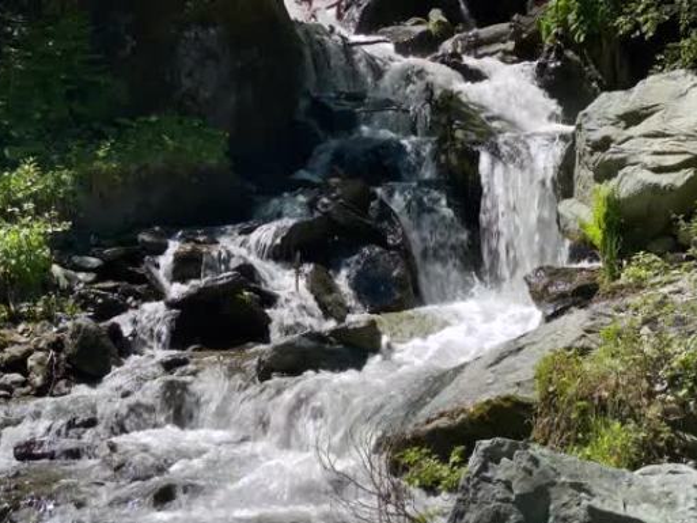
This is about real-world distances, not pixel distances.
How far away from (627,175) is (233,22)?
9225 millimetres

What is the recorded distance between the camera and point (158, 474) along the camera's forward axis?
823 cm

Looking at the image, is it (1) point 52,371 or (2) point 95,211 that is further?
(2) point 95,211

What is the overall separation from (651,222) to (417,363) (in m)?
2.71

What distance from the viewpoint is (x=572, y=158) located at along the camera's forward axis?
12.1 meters

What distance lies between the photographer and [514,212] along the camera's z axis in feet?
45.0

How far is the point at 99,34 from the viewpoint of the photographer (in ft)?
54.6

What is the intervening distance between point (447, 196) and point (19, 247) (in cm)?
585

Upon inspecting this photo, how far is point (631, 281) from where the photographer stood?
8.52 m

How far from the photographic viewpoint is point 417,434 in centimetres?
710

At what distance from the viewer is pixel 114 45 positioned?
16624 mm

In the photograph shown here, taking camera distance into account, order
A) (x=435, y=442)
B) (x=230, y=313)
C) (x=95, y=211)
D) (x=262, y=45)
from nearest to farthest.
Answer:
1. (x=435, y=442)
2. (x=230, y=313)
3. (x=95, y=211)
4. (x=262, y=45)

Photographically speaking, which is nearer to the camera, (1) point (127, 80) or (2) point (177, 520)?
(2) point (177, 520)

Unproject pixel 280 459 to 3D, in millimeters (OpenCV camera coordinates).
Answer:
(-561, 1639, 8427)

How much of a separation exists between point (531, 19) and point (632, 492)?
54.4 feet

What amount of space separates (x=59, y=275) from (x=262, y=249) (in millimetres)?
2612

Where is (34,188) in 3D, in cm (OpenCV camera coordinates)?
(-417, -97, 1361)

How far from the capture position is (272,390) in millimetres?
9555

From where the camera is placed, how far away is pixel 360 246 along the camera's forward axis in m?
13.4

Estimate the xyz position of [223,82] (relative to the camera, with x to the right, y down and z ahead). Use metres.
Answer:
(-2.10, -3.02, 17.20)

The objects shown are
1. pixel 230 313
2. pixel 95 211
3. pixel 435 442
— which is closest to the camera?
pixel 435 442

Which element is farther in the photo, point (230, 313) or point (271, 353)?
point (230, 313)

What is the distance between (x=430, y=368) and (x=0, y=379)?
4.50 metres
